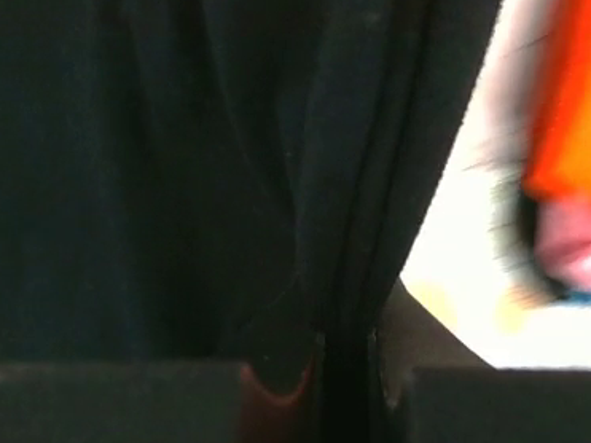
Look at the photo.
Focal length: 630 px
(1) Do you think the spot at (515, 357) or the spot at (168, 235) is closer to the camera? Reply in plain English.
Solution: That's the spot at (168, 235).
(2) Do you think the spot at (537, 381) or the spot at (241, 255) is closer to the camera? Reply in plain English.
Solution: That's the spot at (537, 381).
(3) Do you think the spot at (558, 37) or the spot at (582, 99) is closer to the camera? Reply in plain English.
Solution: That's the spot at (582, 99).
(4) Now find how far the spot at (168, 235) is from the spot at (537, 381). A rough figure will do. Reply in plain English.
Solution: roughly 18 cm
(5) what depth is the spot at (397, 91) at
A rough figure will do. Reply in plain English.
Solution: Depth: 9 cm.
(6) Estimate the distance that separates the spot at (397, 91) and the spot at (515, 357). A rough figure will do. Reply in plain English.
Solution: About 21 cm, straight-line.
